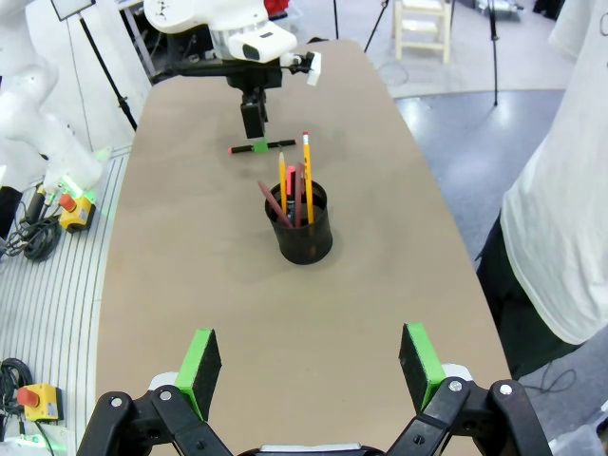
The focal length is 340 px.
**Question:** is the pen holder at 300,228 closer than 7 inches to the camera
A. Yes B. No
**Answer:** B. No

**Question:** is the surface at 183,296 closer than 40 inches to the camera
A. No B. Yes
**Answer:** B. Yes

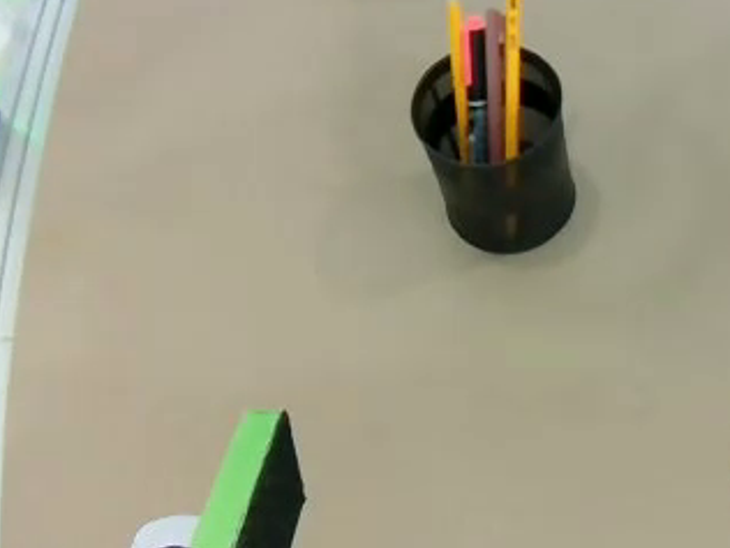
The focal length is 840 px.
**Question:** is the surface at 213,151 closer than 49 inches to the camera
A. No B. Yes
**Answer:** B. Yes

**Question:** is the surface at 613,519 closer than 30 inches to the camera
A. Yes B. No
**Answer:** A. Yes

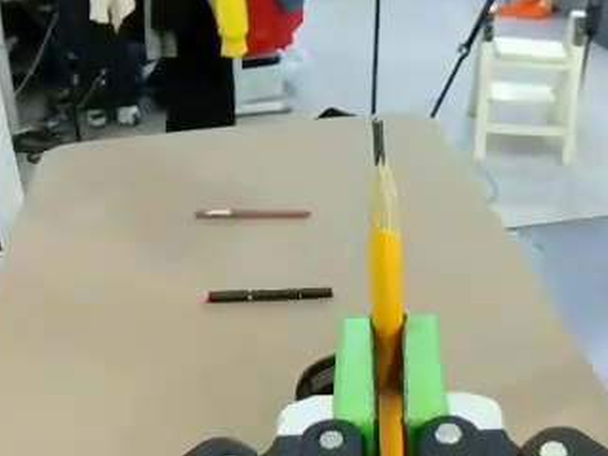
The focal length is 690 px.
**Question:** is the surface at 485,285 closer than 50 inches to the camera
A. Yes B. No
**Answer:** A. Yes

**Question:** is the surface at 353,256 closer than 40 inches to the camera
A. Yes B. No
**Answer:** A. Yes

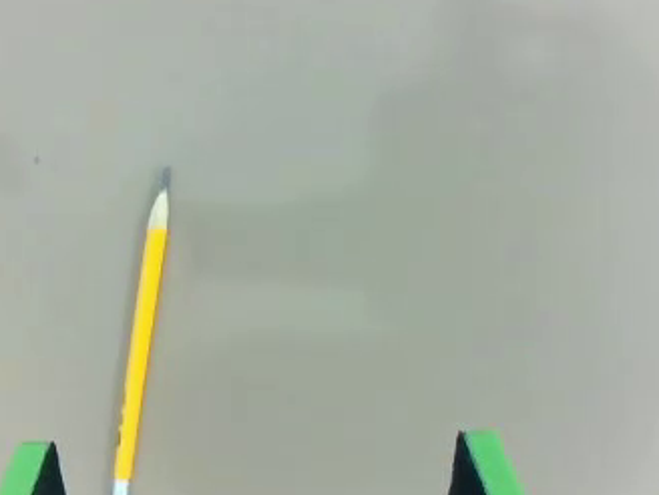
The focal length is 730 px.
**Question:** is the yellow pen at 141,349 closer than 20 inches to the camera
A. Yes B. No
**Answer:** A. Yes

**Question:** is the surface at 529,67 closer than 5 inches to the camera
A. Yes B. No
**Answer:** B. No

